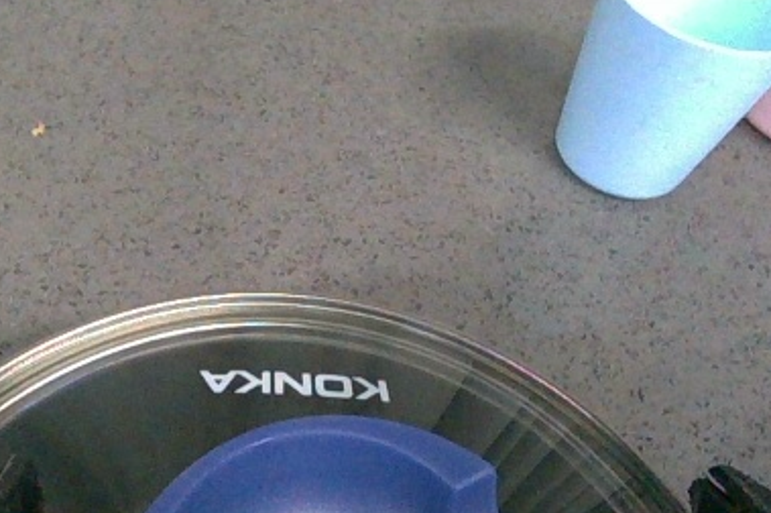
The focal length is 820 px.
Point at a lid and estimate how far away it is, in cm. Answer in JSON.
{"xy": [261, 363], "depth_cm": 16.3}
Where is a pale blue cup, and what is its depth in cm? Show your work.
Pixel: (678, 94)
Edge pixels: (585, 42), (755, 99)
Span in pixels = √((755 − 585)² + (99 − 42)²) = 179 px
Real span ≈ 6.5 cm
Distance = focal length × real span / span in pixels = 820 × 6.5 / 179 = 29.8 cm
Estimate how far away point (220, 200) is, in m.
0.314
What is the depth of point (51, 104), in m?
0.337
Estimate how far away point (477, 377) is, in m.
0.168
